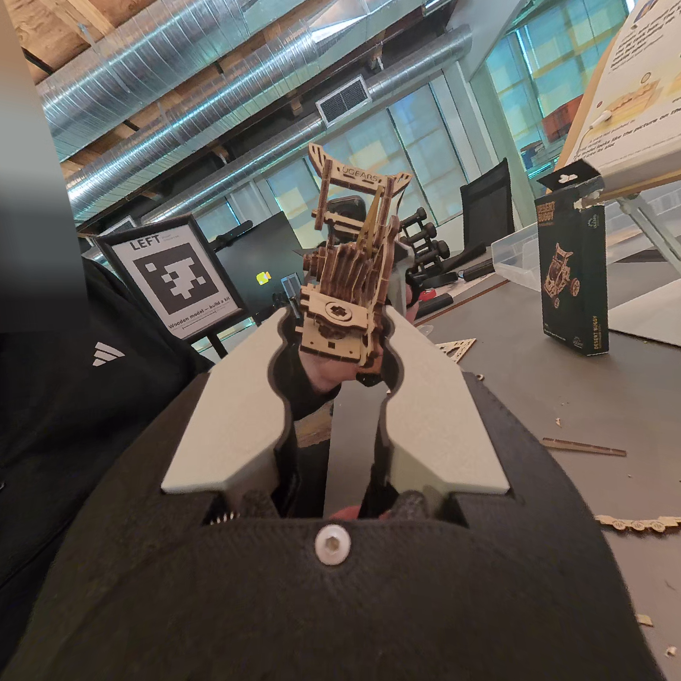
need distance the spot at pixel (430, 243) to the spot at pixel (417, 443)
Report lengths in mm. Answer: 1367 millimetres.
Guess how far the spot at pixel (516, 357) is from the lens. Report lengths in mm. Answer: 417 millimetres.
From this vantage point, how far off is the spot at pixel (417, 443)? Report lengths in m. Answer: 0.071 metres.
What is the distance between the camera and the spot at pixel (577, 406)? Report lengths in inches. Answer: 11.3 inches.
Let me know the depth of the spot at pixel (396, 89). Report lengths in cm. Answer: 405.7 centimetres.
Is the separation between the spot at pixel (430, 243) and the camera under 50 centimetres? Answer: No.
